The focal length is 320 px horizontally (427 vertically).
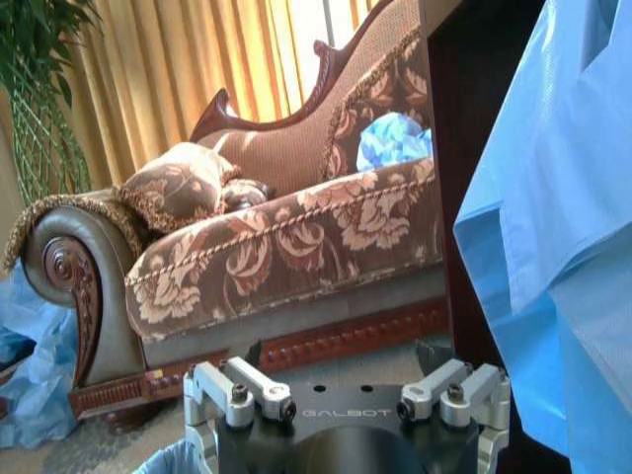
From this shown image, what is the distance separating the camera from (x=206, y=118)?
1818 millimetres

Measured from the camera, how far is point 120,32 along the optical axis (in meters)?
2.385

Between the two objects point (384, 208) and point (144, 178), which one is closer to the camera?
point (384, 208)

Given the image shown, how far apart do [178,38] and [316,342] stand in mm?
2208

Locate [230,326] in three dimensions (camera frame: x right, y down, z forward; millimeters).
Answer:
(-277, 195, 1003)

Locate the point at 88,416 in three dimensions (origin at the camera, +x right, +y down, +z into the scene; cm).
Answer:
(-75.1, 42.3, 103.6)

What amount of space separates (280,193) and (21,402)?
1184 mm

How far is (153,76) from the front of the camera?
242.8 cm

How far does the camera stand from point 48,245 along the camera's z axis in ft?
3.159

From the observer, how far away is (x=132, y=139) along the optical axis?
7.994 ft

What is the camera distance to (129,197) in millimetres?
1042

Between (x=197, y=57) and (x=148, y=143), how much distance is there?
2.032 feet

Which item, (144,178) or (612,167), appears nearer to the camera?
(612,167)

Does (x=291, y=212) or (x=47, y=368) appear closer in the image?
(x=291, y=212)

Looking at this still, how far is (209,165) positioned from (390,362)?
0.948 metres

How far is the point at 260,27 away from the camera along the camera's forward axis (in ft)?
7.618

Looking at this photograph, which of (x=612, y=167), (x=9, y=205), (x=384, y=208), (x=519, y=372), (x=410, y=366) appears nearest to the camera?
(x=612, y=167)

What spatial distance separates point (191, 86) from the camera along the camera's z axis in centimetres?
242.4

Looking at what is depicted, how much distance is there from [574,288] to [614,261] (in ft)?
0.061

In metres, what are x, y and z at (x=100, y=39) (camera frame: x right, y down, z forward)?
(-1.642, -1.147, 2.388)

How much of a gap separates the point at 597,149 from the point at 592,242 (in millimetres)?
35

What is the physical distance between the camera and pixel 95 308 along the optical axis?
99.5 cm

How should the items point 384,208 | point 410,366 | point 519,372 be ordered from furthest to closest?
point 410,366 → point 384,208 → point 519,372
